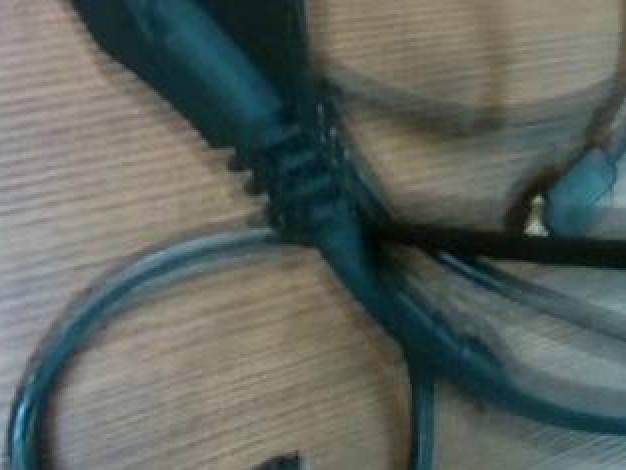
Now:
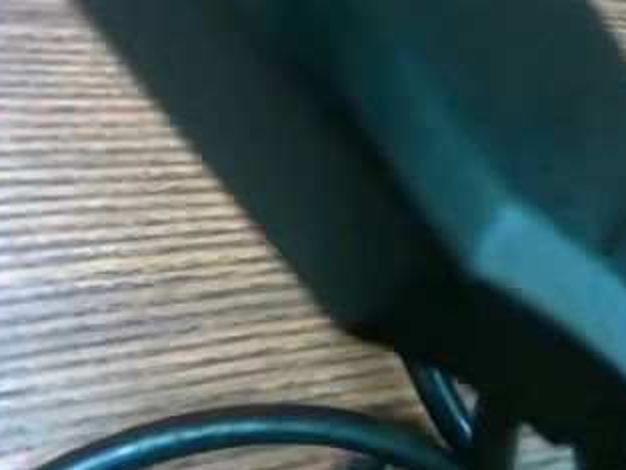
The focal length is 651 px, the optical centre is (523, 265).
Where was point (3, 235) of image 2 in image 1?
[59, 59]
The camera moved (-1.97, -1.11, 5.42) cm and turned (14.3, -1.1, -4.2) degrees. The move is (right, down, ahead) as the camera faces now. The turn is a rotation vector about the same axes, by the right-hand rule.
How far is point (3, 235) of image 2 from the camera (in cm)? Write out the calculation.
Same point in image 1: (59, 59)
Lens distortion: too large to triangulate
Estimated depth ~ 9.0 cm
